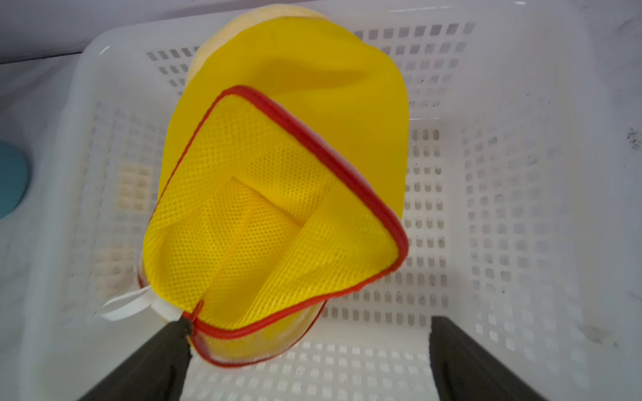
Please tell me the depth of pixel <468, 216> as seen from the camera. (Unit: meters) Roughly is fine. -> 0.23 m
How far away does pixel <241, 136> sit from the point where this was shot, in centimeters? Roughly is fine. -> 14 cm
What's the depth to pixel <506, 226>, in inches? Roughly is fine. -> 7 in
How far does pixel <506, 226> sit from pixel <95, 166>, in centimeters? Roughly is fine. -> 31 cm
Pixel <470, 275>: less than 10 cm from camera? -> no
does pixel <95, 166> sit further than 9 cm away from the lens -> yes
